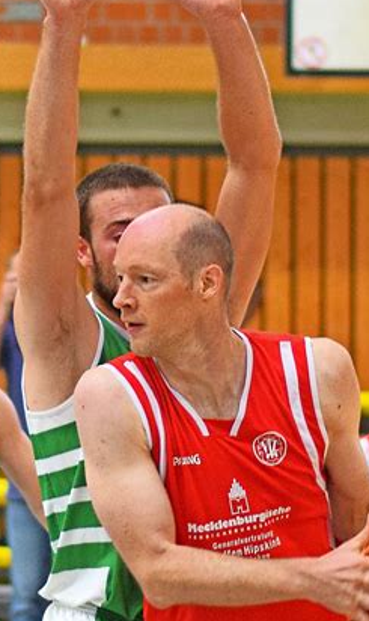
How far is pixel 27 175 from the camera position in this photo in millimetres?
6205

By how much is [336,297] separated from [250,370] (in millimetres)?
17915

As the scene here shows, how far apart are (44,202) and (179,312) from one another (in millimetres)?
519

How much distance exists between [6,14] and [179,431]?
17.9 meters

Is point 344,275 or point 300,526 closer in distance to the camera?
point 300,526

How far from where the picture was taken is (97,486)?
5647mm

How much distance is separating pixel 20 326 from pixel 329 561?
3.82ft

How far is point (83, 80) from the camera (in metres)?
23.0

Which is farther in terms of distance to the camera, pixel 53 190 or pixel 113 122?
pixel 113 122

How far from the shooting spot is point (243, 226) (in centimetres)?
704

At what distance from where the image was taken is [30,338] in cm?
620

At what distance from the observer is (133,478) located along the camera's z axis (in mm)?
5592

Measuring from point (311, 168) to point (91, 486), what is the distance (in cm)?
1820

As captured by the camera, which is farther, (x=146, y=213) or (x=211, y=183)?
(x=211, y=183)

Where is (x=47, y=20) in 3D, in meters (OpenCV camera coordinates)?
(-0.26, -0.55, 6.17)

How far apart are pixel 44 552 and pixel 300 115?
9462mm

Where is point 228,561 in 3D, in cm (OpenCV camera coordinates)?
(7, 42, 543)

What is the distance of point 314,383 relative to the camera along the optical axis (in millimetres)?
5923

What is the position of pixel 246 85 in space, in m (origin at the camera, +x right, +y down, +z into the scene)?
(0.13, -0.48, 6.93)

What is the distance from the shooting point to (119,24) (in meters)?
23.5

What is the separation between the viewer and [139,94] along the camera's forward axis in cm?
2341
